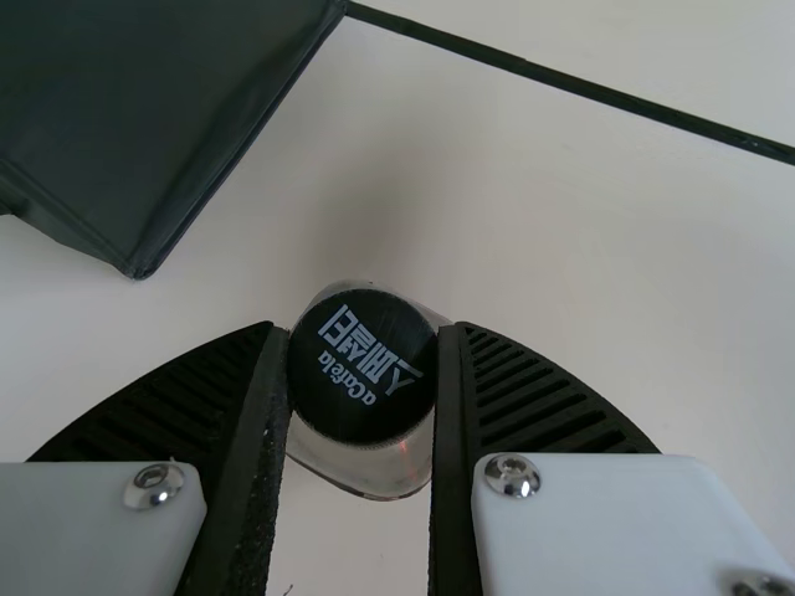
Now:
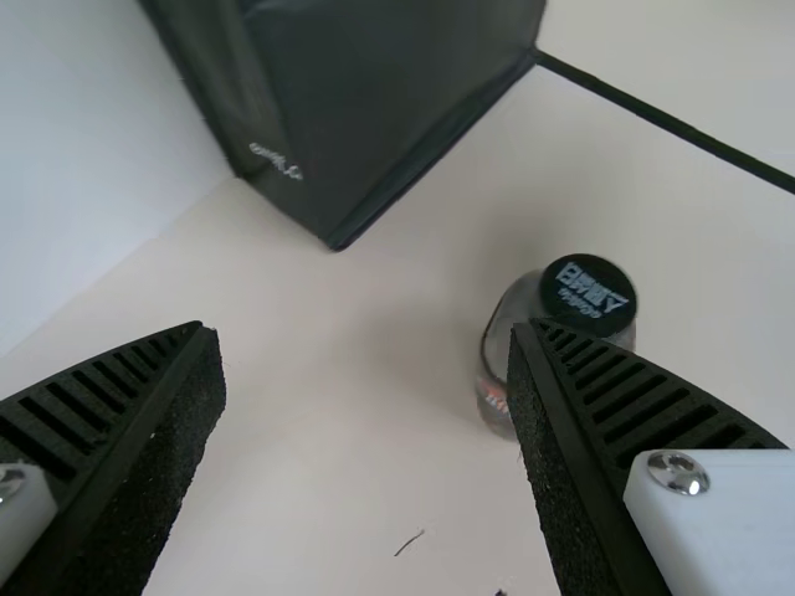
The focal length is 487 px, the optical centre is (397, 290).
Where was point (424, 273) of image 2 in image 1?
[249, 283]
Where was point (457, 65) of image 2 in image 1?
[228, 31]
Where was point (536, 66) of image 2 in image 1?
[344, 18]
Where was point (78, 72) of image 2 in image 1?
out of view
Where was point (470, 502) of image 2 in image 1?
[338, 537]
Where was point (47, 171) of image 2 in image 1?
out of view
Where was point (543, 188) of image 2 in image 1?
[370, 156]
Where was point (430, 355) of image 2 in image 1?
hidden
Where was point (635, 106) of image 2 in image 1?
[456, 46]
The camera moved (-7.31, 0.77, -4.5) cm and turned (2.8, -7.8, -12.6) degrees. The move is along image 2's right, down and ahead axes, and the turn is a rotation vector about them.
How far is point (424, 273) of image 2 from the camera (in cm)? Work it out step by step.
Same point in image 1: (249, 283)
Lens distortion: small
Corrected for the turn = (249, 283) rotated by (-2.8, 7.8, 12.6) degrees = (321, 283)
Shift in x = 321 - 424 = -103 px
Pixels from centre = 321 - 397 = -76 px
Depth = (focal length * move right - pixels from centre * move ahead) / shift = (487 * (-7.31) - (-76) * (-4.5)) / (-103) = (-3559.97 - 342) / (-103) = -3901.97 / (-103) = 37.9 cm
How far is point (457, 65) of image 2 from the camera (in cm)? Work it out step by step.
Same point in image 1: (228, 31)
Lens distortion: small
Corrected for the turn = (228, 31) rotated by (-2.8, 7.8, 12.6) degrees = (356, 46)
Shift in x = 356 - 457 = -101 px
Pixels from centre = 356 - 397 = -41 px
Depth = (focal length * move right - pixels from centre * move ahead) / shift = (487 * (-7.31) - (-41) * (-4.5)) / (-101) = (-3559.97 - 184.5) / (-101) = -3744.47 / (-101) = 37.1 cm
